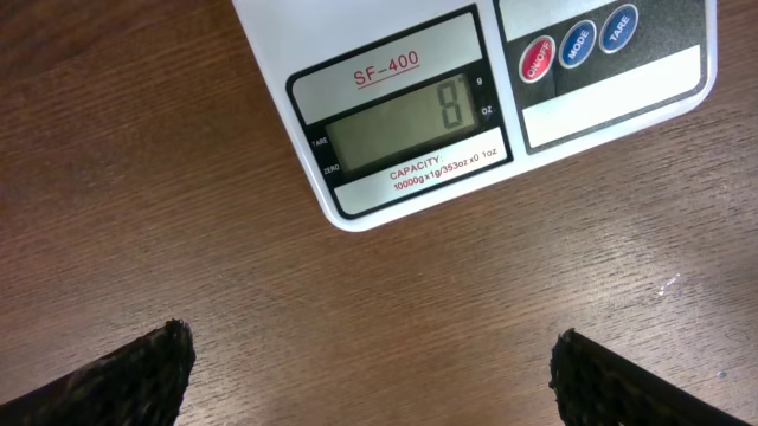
tool tip to the scale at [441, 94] along axis ... 0.070 m
the red button distance to camera ... 0.133 m
TCP correction for the scale ... Right: 0.022 m and up: 0.051 m
the red button side relative to gripper (left/right) ... Right
